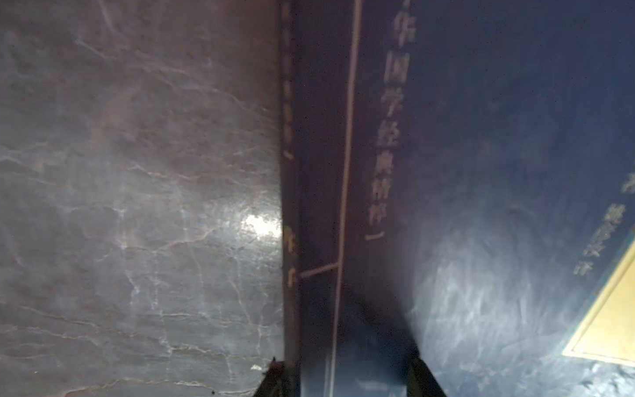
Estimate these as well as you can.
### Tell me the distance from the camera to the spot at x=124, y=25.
9.4 centimeters

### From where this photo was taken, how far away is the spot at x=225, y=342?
15.2 centimeters

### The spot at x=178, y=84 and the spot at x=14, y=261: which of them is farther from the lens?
The spot at x=14, y=261

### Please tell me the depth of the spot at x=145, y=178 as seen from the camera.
11.5 centimeters

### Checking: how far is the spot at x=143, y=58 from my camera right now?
9.8 centimeters

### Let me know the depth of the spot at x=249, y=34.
9.4 centimeters

